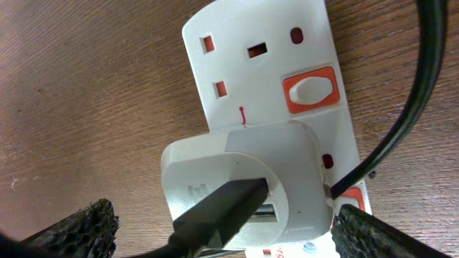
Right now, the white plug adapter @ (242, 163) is 3 cm from the gripper tips.
